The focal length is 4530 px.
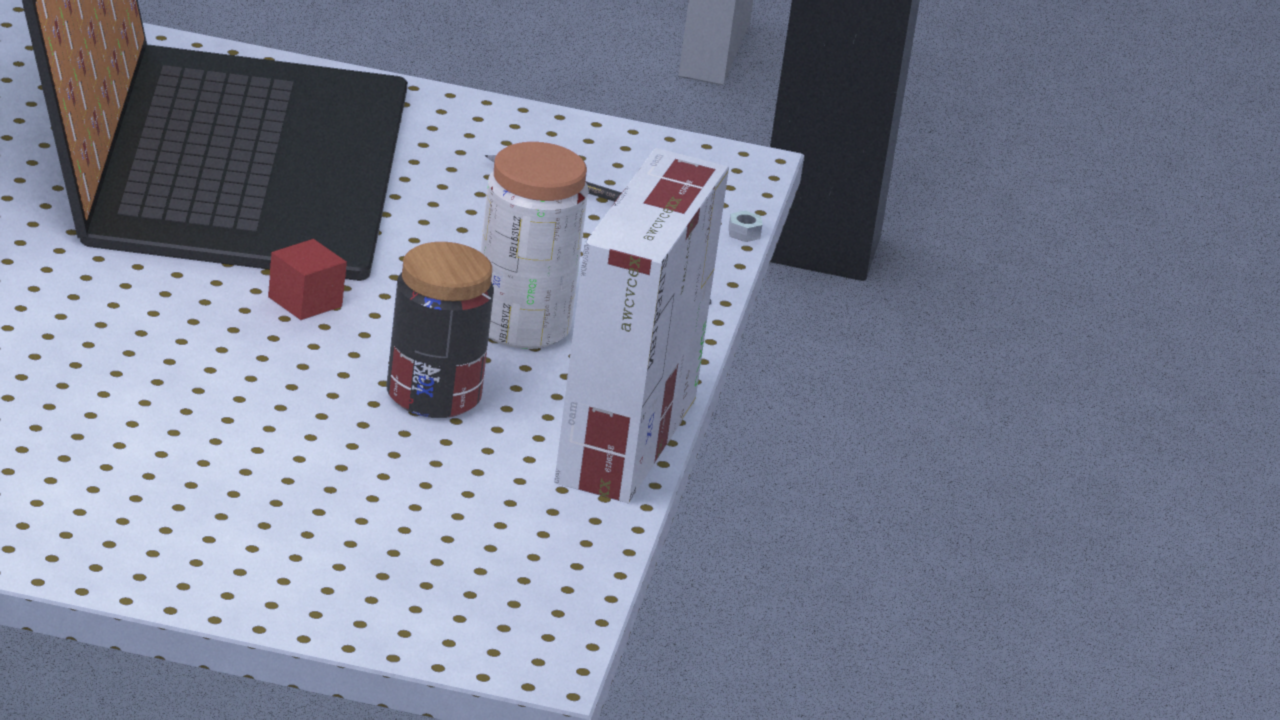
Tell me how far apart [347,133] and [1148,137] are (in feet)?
6.025

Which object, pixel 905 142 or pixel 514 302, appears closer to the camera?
pixel 514 302

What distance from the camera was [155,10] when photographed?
5.373 meters

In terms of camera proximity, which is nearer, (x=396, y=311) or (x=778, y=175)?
(x=396, y=311)

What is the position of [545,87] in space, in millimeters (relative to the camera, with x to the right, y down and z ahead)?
(-111, -320, 5320)

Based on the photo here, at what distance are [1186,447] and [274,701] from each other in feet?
3.646

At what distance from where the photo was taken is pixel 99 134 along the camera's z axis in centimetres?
364.7

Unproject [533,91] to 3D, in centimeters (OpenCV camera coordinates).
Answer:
(-12.5, -31.5, 530.8)

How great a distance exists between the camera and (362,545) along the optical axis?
10.683 feet

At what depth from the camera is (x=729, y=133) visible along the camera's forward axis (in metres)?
5.275

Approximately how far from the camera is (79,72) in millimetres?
3599

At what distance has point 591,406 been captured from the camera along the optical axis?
3316 millimetres

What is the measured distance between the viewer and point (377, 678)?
3125 mm

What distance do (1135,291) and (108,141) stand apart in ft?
5.589

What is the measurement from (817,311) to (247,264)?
57.22 inches

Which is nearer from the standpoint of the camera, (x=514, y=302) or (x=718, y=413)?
(x=514, y=302)

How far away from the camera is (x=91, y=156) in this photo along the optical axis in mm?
3611
